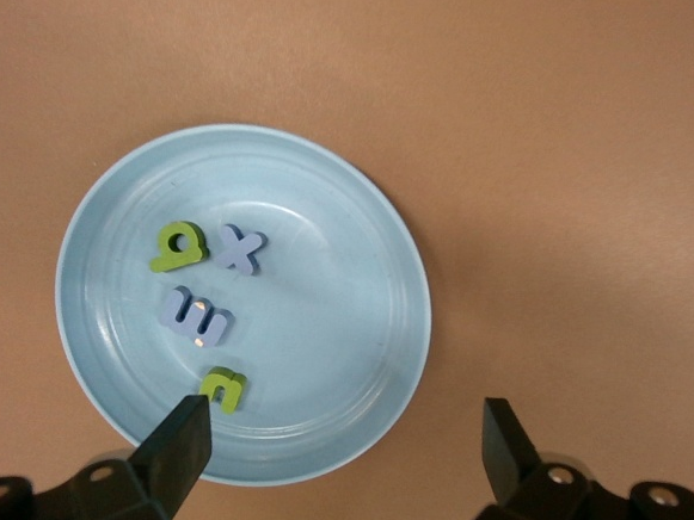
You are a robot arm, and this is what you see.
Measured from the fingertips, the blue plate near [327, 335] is 0.102 meters away.
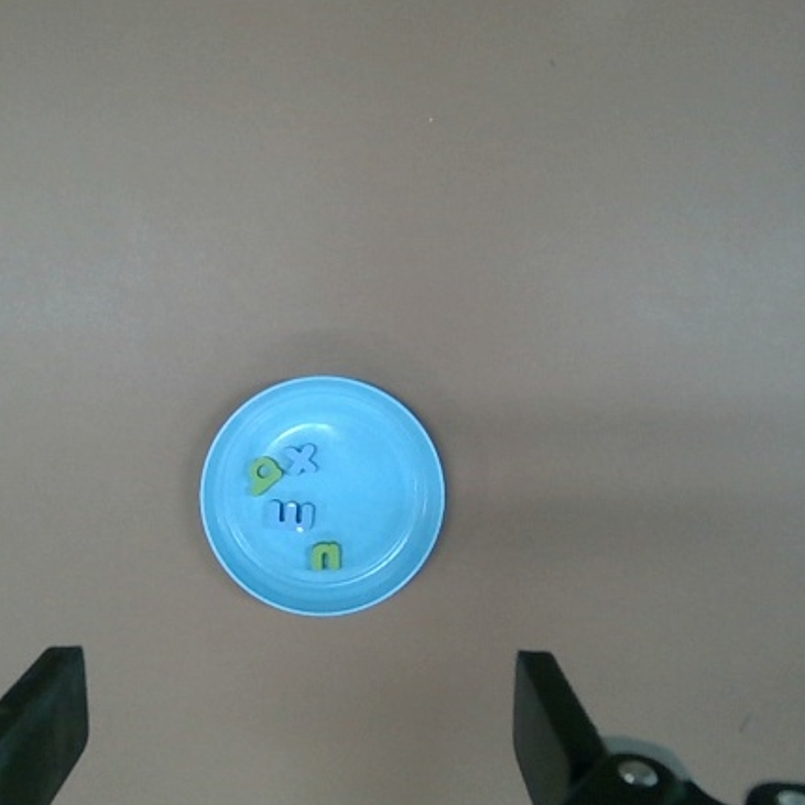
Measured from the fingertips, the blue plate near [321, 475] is 0.449 meters away.
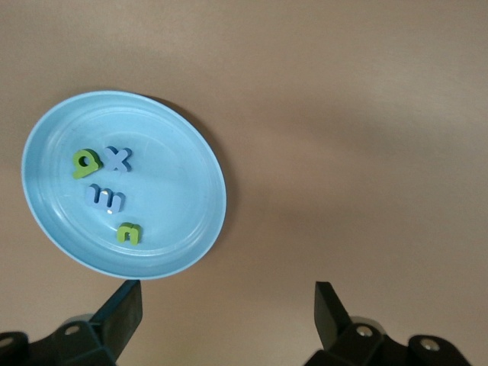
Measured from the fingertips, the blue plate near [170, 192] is 0.170 meters away.
